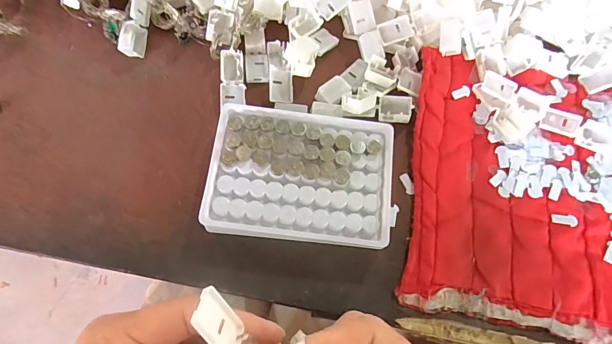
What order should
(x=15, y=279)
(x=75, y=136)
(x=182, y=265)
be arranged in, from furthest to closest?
(x=15, y=279) → (x=75, y=136) → (x=182, y=265)

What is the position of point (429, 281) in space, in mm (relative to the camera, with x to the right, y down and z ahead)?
(86, 77, 280)

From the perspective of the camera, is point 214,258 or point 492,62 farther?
point 492,62

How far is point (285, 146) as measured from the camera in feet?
0.955

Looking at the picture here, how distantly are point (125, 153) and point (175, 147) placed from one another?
4.1 cm

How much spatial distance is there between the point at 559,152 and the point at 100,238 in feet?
1.175

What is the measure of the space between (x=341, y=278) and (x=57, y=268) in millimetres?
953

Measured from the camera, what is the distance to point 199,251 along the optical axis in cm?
28.3

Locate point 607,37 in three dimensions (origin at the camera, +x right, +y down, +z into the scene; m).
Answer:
(0.259, -0.115, 0.349)

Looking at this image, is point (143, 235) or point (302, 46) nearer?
point (143, 235)

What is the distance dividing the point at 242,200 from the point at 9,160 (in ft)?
0.640

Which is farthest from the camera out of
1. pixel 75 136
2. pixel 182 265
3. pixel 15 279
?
pixel 15 279

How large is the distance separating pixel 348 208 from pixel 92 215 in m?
0.187

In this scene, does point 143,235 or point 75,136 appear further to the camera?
point 75,136

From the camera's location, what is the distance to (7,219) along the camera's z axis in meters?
0.284

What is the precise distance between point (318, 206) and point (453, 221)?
102mm

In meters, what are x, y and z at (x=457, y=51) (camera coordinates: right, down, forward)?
(0.124, -0.099, 0.331)

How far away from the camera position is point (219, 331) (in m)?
0.166

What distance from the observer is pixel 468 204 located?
0.303 m

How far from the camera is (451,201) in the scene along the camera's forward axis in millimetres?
303

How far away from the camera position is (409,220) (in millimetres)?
300

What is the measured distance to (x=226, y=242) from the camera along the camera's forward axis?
0.292 meters

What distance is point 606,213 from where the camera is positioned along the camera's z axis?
0.303m
